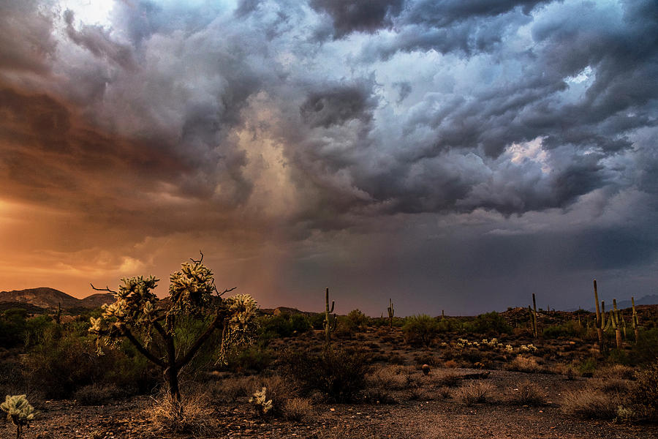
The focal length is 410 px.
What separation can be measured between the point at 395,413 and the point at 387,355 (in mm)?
17208

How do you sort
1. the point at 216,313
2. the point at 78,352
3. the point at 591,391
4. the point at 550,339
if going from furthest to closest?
the point at 550,339, the point at 78,352, the point at 591,391, the point at 216,313

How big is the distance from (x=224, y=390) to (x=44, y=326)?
23.0 m

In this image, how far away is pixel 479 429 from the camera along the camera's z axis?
10.4 meters

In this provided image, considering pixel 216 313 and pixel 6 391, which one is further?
pixel 6 391

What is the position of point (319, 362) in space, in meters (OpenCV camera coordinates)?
(-0.33, 5.08, 14.60)

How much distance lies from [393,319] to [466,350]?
39.5 metres

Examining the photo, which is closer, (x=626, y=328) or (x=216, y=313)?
(x=216, y=313)

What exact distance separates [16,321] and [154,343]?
27740mm

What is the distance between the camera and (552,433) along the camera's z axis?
9.91m

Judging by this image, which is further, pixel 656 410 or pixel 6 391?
pixel 6 391

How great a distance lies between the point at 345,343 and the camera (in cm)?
3600

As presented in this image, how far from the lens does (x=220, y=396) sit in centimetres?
1375

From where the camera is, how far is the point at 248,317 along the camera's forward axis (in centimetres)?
945

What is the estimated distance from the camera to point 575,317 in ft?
228

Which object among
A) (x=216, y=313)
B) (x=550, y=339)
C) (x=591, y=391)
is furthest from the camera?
(x=550, y=339)

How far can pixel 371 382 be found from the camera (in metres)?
16.3

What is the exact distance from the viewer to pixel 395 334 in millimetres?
43438

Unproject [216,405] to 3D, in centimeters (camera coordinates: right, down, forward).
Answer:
(-339, 561, 1238)

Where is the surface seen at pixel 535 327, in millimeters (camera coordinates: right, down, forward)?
(21430, 11189, 42594)

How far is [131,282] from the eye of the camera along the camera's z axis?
30.4 feet

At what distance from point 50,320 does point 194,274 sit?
34985mm

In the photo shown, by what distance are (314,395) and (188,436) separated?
5.57m
